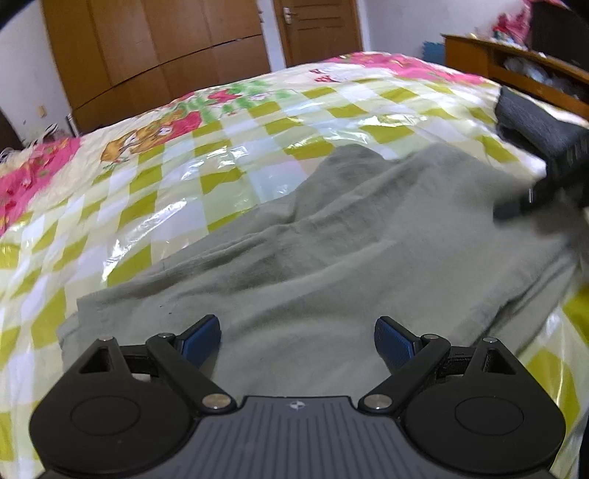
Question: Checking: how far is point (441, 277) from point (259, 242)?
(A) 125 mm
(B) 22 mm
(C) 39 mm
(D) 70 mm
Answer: (A)

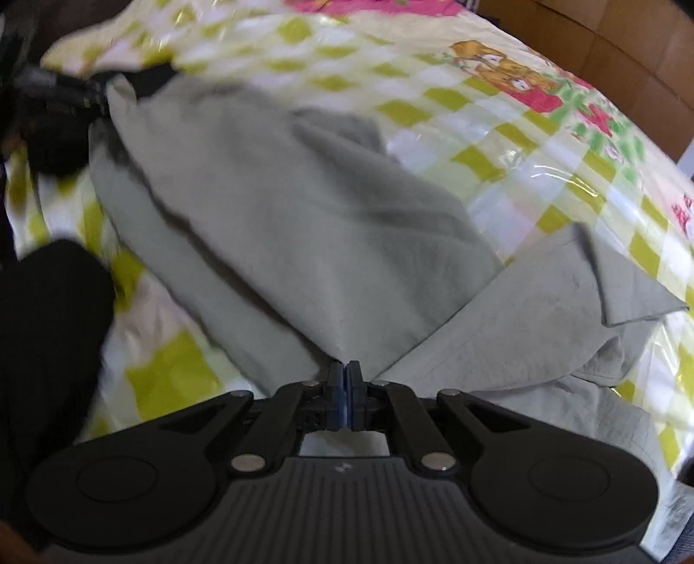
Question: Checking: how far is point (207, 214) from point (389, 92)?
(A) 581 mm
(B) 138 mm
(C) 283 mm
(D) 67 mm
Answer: (C)

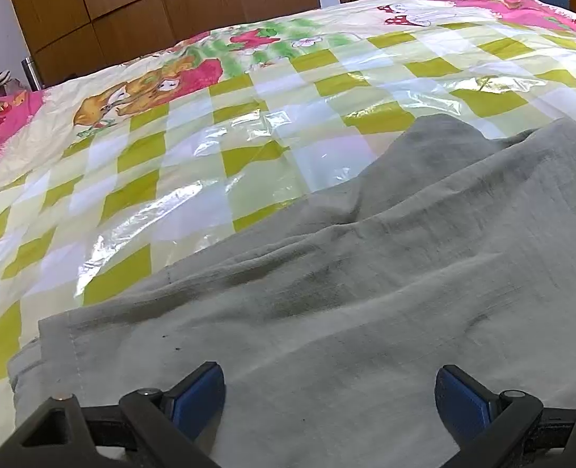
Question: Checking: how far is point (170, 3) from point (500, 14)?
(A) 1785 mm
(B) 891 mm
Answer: (A)

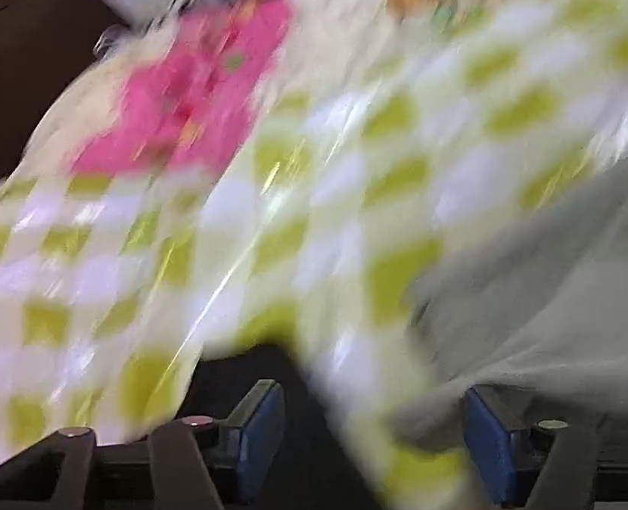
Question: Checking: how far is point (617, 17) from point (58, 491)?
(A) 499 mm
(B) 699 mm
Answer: (A)

